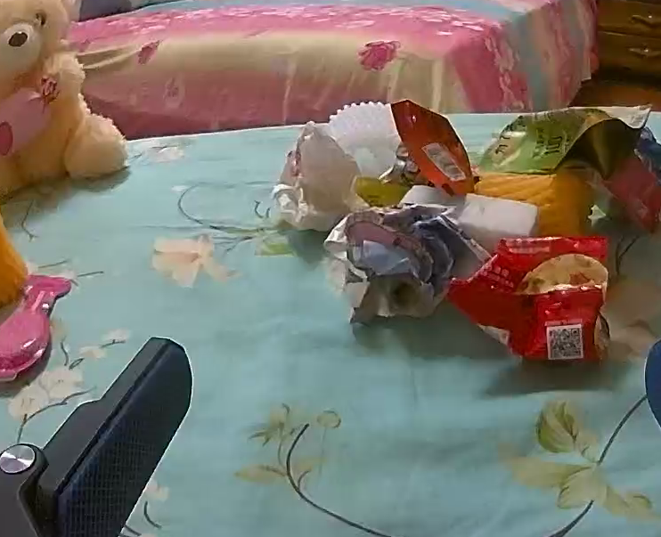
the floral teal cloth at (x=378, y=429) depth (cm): 23.2
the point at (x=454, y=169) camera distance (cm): 32.3
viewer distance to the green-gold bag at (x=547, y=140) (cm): 31.3
